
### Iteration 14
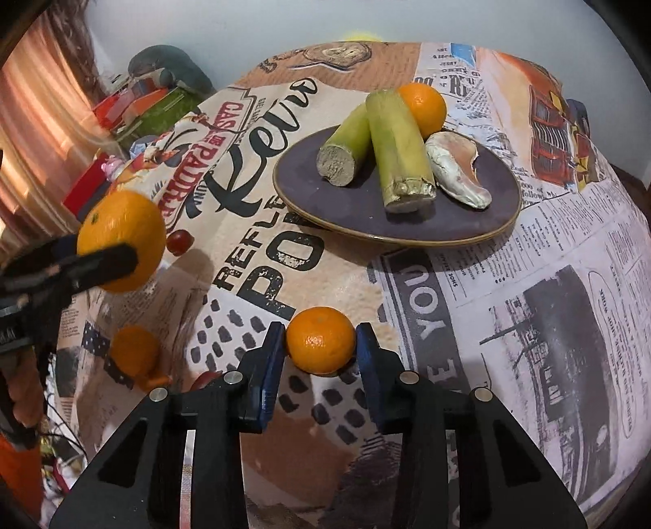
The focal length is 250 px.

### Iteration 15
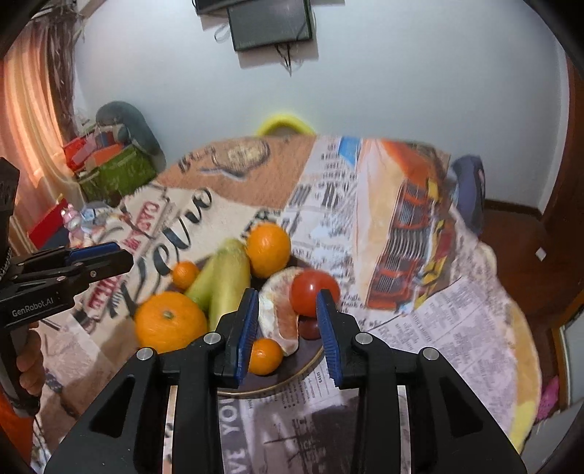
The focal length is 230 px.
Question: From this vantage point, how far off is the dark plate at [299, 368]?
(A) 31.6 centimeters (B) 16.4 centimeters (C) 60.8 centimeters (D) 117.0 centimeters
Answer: B

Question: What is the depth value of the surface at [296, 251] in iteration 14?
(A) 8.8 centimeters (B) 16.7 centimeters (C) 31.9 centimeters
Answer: B

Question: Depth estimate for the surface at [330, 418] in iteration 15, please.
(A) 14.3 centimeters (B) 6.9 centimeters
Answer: A

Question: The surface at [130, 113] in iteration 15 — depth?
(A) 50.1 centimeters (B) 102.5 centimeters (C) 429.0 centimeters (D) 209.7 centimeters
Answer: B

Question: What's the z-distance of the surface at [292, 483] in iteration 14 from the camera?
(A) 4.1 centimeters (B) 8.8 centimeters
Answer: B

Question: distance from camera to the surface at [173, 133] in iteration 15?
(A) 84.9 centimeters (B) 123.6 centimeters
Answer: B

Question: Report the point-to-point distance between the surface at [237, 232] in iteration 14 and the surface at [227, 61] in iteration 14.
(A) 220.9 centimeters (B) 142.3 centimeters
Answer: B

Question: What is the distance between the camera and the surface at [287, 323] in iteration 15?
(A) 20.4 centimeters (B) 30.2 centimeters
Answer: A

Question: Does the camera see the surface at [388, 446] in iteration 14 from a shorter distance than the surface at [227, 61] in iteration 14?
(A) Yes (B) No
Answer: A

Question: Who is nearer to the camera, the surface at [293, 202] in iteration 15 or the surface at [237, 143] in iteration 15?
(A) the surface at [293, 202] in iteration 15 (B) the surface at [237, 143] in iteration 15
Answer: A

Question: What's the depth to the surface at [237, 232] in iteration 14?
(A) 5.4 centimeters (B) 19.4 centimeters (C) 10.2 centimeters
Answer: B

